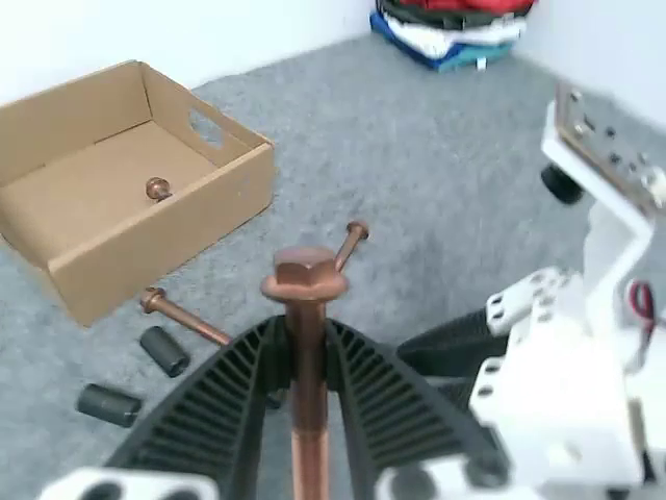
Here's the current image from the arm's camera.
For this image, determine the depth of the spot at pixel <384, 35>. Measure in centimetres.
The depth is 68.3 centimetres.
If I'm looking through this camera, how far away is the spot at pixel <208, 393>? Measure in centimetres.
Looks like 9.6 centimetres.
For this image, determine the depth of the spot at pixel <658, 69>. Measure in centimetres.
About 56.4 centimetres from the camera.
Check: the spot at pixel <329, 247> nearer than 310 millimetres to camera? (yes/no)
no
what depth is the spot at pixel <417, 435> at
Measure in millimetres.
The camera is 87 millimetres from the spot at pixel <417, 435>.
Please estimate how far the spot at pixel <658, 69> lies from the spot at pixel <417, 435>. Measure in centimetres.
Roughly 65.9 centimetres in a straight line.
